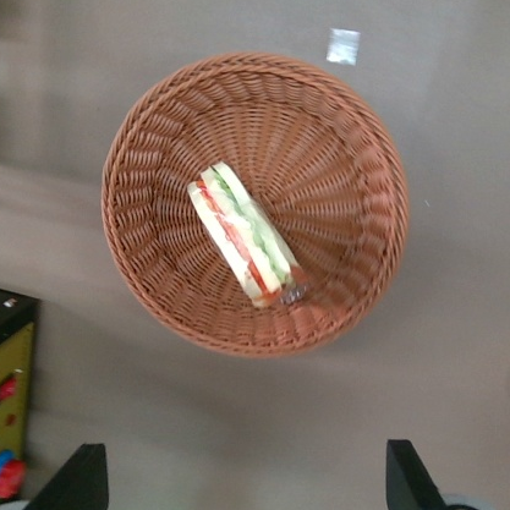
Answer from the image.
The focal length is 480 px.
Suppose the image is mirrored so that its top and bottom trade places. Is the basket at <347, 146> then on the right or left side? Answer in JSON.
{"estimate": "right"}
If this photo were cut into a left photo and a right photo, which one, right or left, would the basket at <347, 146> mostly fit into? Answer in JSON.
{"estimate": "right"}
